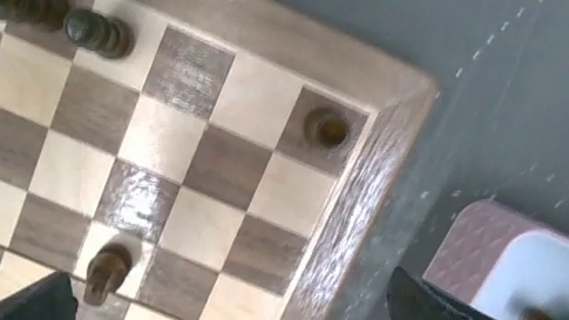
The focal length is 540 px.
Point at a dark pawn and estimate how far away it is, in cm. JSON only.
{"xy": [106, 36], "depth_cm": 19.1}
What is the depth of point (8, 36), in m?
0.22
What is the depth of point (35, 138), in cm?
23.1
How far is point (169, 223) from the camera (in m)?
0.24
